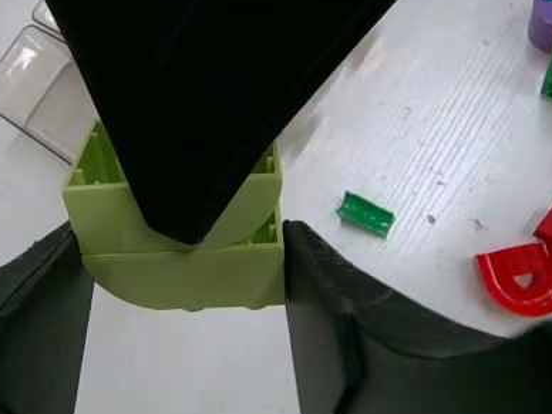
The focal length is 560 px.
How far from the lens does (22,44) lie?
43.3cm

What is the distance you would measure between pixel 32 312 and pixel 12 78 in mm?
414

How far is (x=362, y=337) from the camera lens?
0.076 metres

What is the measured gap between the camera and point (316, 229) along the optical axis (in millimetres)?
383

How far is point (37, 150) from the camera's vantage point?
0.467 m

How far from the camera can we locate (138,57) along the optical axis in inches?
3.62

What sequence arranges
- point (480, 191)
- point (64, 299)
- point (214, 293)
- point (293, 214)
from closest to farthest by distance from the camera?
point (64, 299), point (214, 293), point (480, 191), point (293, 214)

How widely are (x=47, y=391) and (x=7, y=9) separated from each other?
541mm

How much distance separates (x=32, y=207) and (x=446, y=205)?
0.323 metres

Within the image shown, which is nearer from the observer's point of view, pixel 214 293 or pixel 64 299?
pixel 64 299

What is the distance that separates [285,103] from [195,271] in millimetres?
54

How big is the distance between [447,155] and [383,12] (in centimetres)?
30.5

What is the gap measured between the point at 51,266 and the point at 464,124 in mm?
325

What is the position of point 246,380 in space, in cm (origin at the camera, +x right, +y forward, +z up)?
(-2.0, 36.6, -11.1)

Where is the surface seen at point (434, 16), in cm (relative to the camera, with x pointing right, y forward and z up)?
(11.3, 40.5, 13.7)

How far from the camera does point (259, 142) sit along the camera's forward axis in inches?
4.01

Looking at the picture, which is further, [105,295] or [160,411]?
[105,295]

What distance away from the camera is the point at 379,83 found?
1.316 feet

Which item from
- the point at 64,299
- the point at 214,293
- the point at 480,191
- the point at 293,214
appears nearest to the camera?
the point at 64,299

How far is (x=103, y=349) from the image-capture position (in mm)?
398

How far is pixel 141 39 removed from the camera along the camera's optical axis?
9.0 cm

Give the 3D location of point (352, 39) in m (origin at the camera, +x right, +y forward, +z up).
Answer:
(0.012, 0.086, 0.026)

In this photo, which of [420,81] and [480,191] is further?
[420,81]
